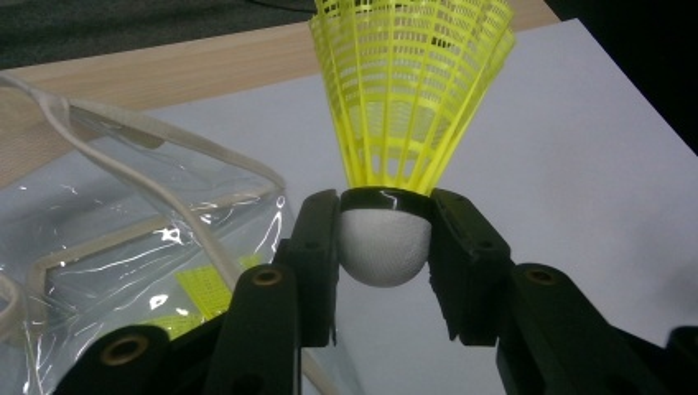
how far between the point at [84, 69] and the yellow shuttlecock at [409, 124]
About 42.5 centimetres apart.

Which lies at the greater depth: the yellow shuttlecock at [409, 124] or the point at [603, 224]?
It's the point at [603, 224].

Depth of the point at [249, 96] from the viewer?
Maybe 37.7 centimetres.

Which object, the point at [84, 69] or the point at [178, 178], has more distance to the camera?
My answer is the point at [84, 69].

